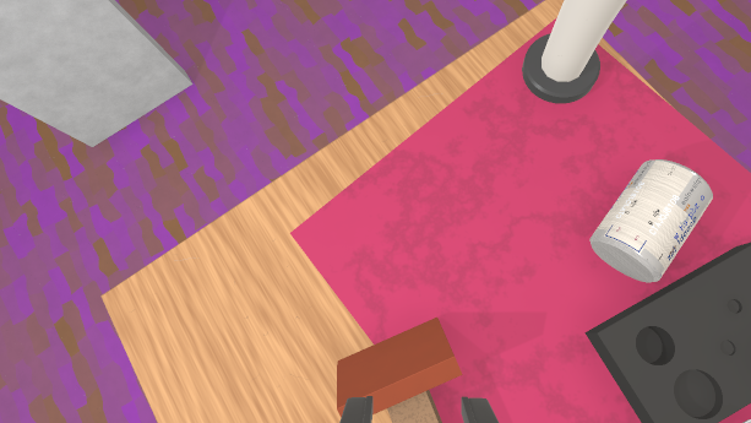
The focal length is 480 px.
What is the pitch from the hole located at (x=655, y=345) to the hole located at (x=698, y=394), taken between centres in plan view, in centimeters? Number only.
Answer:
5.3
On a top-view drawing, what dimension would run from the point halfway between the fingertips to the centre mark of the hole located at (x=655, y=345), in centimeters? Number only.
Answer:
21.2
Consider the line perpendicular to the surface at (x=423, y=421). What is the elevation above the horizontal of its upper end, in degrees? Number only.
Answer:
90
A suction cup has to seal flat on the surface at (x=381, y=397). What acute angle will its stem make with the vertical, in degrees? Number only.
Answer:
29
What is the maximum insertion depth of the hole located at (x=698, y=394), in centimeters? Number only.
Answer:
1.3
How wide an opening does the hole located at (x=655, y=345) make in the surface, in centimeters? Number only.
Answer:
3.6
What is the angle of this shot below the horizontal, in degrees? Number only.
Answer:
75
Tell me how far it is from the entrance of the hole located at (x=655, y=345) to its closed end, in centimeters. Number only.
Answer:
2.8
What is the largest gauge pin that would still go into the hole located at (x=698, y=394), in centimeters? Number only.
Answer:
4.3
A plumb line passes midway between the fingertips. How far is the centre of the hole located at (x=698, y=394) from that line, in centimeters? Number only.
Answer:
24.6
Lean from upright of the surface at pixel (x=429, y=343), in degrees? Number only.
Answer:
30
